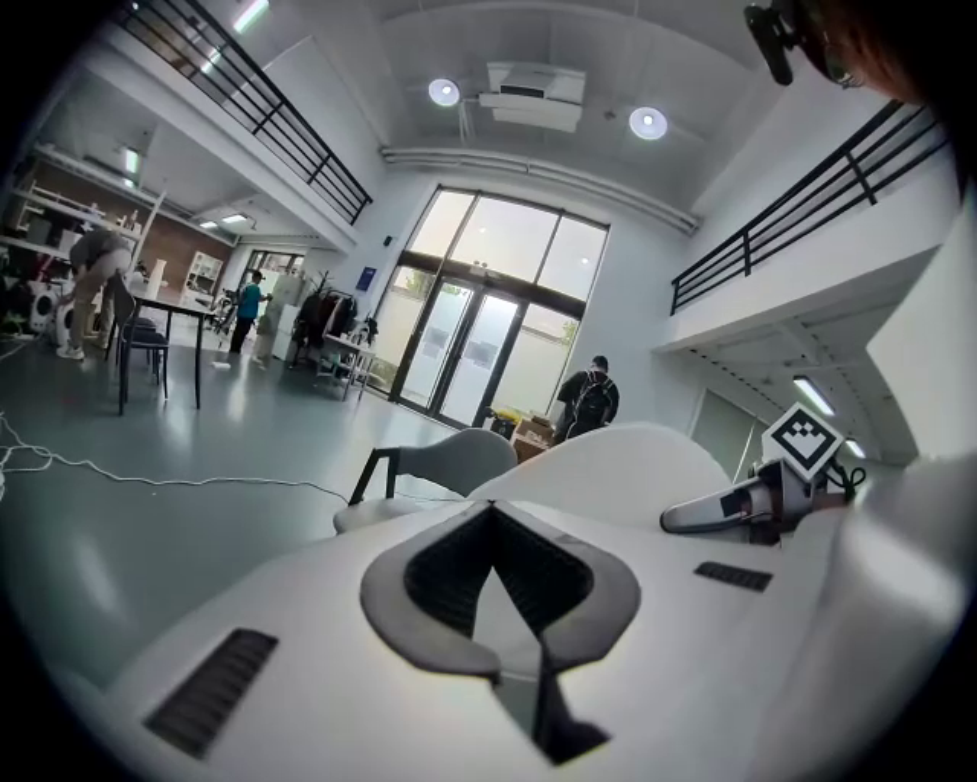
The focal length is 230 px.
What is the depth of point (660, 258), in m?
2.957
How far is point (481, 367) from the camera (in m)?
3.636
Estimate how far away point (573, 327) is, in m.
3.439
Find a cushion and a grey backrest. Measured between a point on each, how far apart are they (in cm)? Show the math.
Cushion: pixel (371, 512), depth ≈ 62.0 cm
Grey backrest: pixel (469, 457), depth ≈ 83.9 cm
Gap across the image ≈ 31.6 cm
Depth gap = 83.9 - 62.0 = 21.9 cm
Distance = √(gap across the image² + depth gap²) = √(31.6² + 21.9²) = 38.4 cm
